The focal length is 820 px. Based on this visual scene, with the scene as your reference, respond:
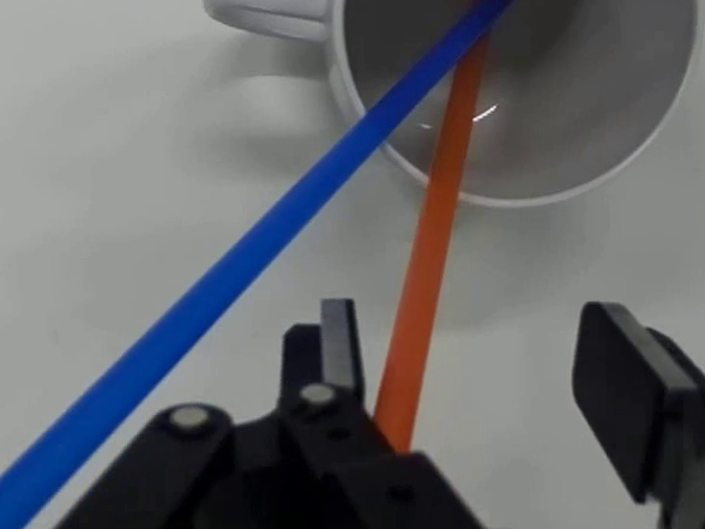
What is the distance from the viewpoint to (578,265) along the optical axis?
319 mm

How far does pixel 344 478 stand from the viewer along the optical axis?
100 mm

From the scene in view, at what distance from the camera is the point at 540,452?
332mm

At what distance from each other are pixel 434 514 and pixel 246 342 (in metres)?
0.22

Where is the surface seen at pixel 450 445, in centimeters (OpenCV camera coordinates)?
(3.8, 7.2, 32.6)

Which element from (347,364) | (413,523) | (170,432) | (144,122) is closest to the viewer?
(413,523)

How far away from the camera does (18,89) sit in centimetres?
28.3

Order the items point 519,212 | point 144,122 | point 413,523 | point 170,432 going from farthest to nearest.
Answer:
1. point 519,212
2. point 144,122
3. point 170,432
4. point 413,523

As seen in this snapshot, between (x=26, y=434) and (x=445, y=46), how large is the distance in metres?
0.21

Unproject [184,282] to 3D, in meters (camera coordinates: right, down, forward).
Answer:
(-0.063, 0.007, 0.302)

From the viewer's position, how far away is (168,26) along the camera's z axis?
28.5 cm

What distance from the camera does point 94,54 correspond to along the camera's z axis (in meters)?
0.28

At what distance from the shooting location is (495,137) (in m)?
0.29

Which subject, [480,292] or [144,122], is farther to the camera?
[480,292]

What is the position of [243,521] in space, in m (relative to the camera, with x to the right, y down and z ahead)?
(-0.016, 0.038, 0.120)

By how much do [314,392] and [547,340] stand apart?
8.43 inches

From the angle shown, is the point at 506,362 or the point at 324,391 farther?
the point at 506,362

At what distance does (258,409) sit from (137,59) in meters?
0.14

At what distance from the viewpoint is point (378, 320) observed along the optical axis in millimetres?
313

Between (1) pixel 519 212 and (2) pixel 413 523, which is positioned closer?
(2) pixel 413 523

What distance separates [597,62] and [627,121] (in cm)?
3.7

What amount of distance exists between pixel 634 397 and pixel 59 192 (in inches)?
8.58

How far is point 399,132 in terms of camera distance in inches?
11.35
